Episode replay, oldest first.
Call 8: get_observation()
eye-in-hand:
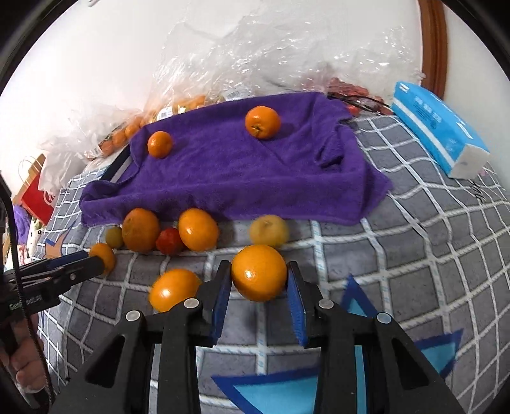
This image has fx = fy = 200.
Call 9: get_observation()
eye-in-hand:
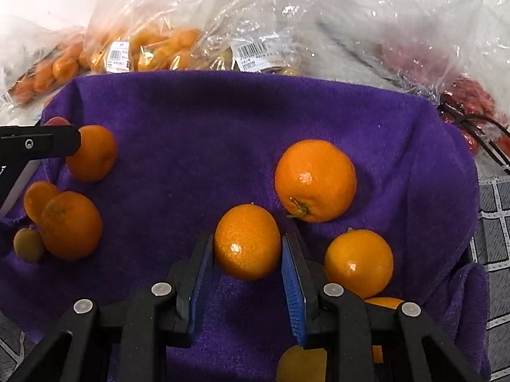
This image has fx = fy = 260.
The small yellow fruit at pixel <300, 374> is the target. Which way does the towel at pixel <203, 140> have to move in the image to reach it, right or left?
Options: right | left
right
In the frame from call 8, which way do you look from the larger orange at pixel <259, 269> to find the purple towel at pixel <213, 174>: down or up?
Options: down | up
up
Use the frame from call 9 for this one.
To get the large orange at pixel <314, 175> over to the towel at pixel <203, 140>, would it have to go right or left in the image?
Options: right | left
left
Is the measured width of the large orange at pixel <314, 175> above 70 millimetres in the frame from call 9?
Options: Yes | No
No
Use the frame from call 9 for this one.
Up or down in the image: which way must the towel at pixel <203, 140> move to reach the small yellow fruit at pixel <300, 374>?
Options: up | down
down
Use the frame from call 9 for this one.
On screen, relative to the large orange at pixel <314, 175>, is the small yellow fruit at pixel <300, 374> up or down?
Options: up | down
down
